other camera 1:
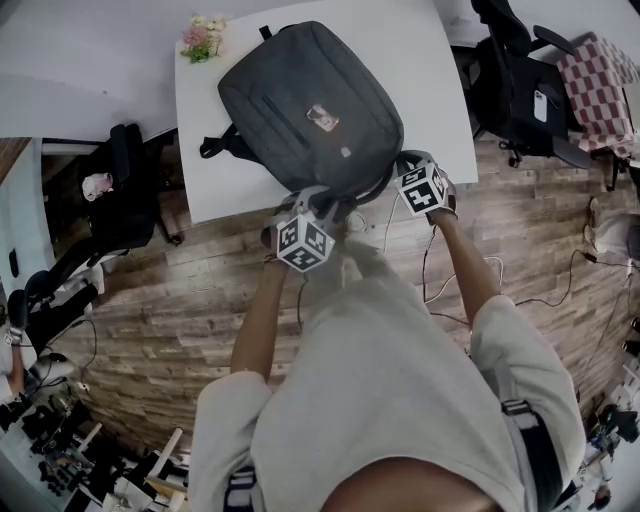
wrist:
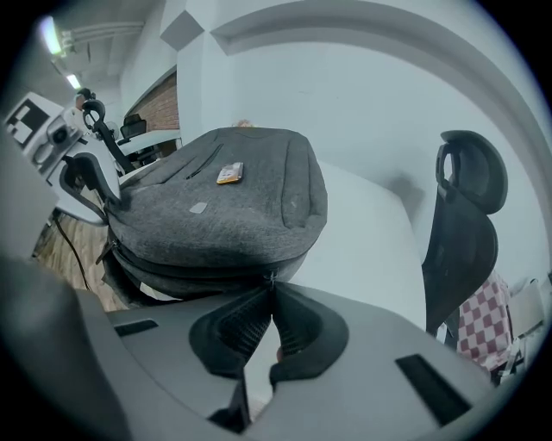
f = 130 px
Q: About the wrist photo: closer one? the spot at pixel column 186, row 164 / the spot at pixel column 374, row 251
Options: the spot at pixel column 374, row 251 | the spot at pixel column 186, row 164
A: the spot at pixel column 374, row 251
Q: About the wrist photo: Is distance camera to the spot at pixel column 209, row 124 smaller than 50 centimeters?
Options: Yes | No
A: No
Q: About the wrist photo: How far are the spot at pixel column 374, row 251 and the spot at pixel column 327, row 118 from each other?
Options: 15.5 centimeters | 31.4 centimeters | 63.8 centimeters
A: 63.8 centimeters
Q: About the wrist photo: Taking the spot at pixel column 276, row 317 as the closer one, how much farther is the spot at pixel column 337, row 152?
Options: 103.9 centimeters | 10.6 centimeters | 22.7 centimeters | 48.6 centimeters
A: 48.6 centimeters
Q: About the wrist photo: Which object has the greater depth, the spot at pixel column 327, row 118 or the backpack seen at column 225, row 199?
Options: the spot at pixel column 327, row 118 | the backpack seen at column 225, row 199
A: the spot at pixel column 327, row 118
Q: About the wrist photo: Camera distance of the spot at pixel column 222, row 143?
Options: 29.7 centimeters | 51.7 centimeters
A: 29.7 centimeters
